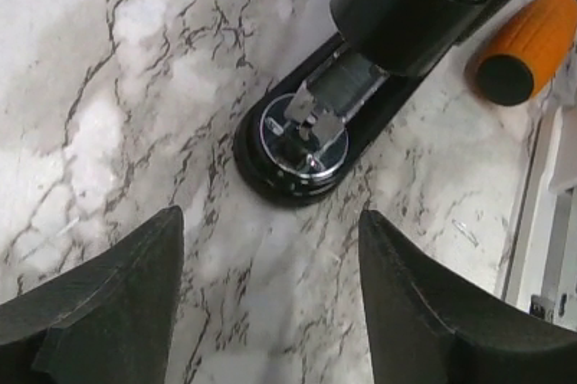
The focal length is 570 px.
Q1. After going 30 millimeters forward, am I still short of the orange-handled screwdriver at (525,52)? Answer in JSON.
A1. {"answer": true}

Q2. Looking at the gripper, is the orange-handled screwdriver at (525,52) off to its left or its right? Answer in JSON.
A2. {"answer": "right"}

